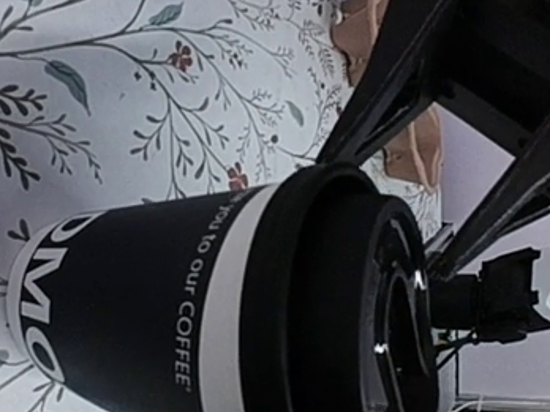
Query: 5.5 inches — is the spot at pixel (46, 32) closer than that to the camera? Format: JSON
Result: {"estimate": false}
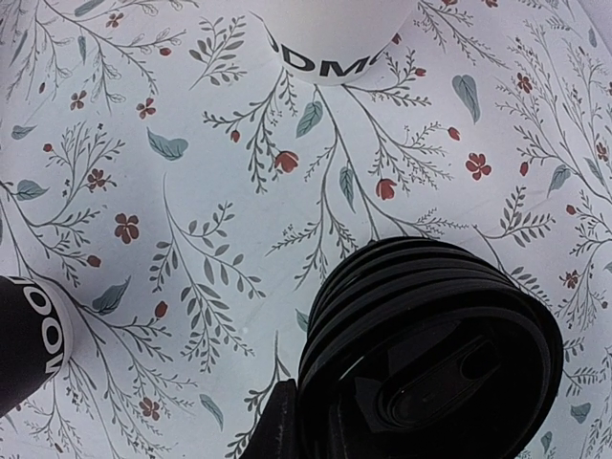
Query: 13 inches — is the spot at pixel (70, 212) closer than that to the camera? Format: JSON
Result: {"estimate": true}
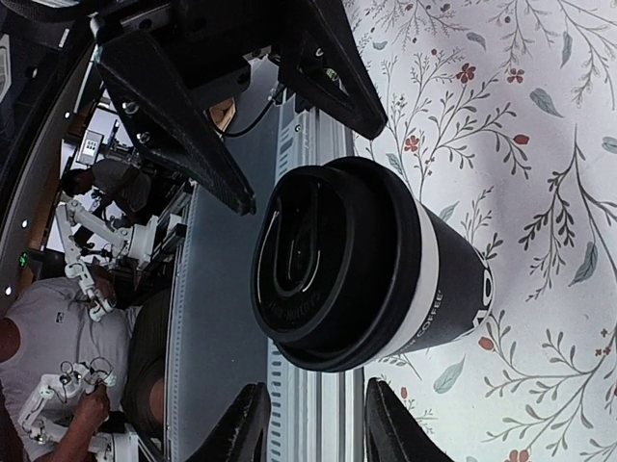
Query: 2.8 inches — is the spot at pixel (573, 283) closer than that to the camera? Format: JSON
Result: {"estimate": false}
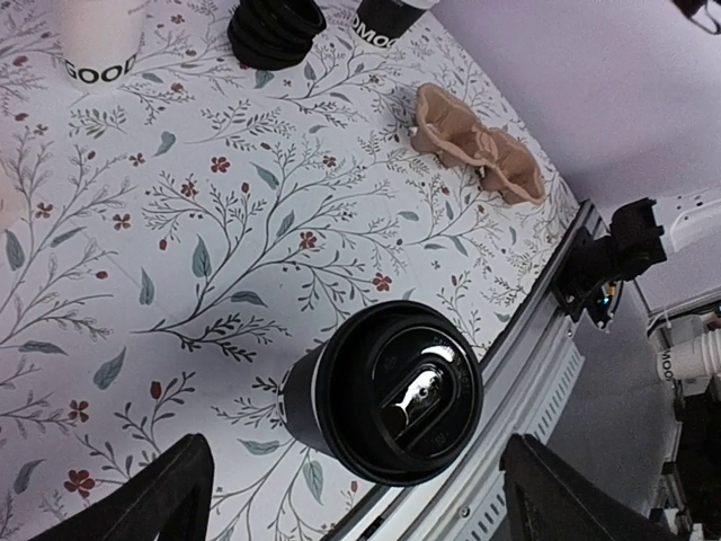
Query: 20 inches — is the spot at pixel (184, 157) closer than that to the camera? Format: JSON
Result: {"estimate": true}
